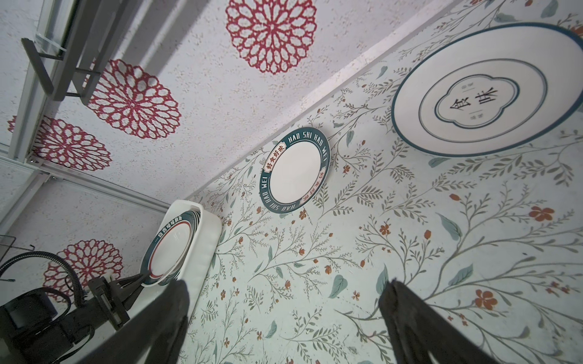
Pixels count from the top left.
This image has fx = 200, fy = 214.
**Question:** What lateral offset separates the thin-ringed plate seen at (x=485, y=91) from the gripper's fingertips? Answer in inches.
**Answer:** Right 9.7 in.

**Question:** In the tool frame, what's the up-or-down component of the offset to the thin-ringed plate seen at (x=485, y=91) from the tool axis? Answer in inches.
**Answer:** Up 2.5 in.

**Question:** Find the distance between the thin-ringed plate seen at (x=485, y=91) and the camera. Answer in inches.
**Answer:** Roughly 9.9 in.

